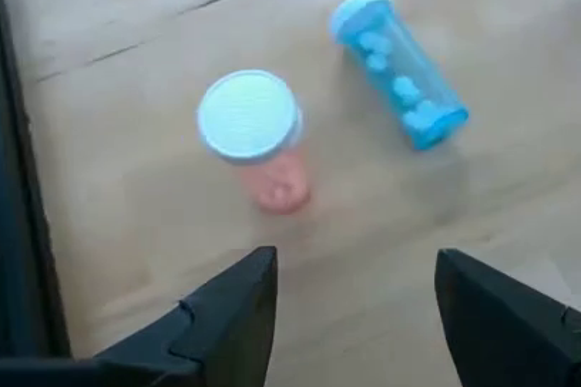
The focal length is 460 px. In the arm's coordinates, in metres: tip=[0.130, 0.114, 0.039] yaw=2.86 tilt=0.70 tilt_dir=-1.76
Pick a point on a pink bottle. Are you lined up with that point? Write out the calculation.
Pink bottle: at (249, 113)
Going straight down, the gripper lands at: (364, 300)
Error right in the picture ≈ -0.031 m
Error up in the picture ≈ 0.044 m
Picture right, in the arm's axes = (cos(yaw), sin(yaw)) = (cos(2.86), sin(2.86)) = (-0.961, 0.278)
Picture up, in the arm's axes = (-sin(yaw), cos(yaw)) = (-0.278, -0.961)
Move = error right * picture right + error up * picture up = -0.031 * (-0.961, 0.278) + 0.044 * (-0.278, -0.961) = (0.018, -0.051) m
Target = tip + move = (0.130, 0.114) + (0.018, -0.051) = (0.148, 0.063) m
Distance to move = sqrt(0.018^2 + (-0.051)^2) = 0.054 m
Lined up (within 0.02 m)? 0.054 >= 0.02, so no
